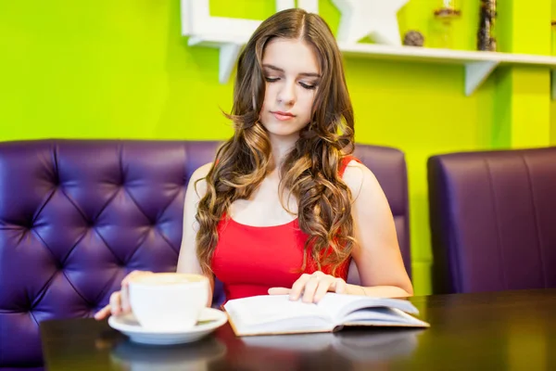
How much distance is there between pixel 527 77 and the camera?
9.53ft

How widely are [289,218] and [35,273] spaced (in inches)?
29.9

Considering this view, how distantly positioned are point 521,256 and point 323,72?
1.08 m

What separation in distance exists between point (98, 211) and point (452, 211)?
3.68ft

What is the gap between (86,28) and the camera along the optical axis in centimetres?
224

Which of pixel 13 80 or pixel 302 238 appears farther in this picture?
pixel 13 80

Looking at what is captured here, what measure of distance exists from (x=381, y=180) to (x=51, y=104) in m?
1.07

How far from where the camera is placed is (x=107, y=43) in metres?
2.27

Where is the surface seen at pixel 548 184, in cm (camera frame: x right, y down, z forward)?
(92, 0, 238)

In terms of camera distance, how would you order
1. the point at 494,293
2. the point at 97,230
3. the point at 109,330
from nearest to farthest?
1. the point at 109,330
2. the point at 494,293
3. the point at 97,230

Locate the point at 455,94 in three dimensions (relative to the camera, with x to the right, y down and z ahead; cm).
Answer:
(72, -37, 286)

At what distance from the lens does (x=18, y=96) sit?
2.17 metres

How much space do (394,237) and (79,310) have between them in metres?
0.92

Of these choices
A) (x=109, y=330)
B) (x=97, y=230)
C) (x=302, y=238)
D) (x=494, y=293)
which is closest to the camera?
(x=109, y=330)

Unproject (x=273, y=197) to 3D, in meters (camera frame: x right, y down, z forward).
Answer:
(-0.01, 0.03, 1.80)

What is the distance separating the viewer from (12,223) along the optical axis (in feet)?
6.46

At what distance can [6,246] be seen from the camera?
76.7 inches

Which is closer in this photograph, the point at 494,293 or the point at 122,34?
the point at 494,293

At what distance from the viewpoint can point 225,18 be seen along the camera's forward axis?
2.36m

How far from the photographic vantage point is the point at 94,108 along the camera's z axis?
89.5 inches

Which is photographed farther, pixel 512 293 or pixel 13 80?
pixel 13 80

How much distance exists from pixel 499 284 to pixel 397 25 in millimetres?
1002

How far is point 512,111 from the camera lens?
2879 mm
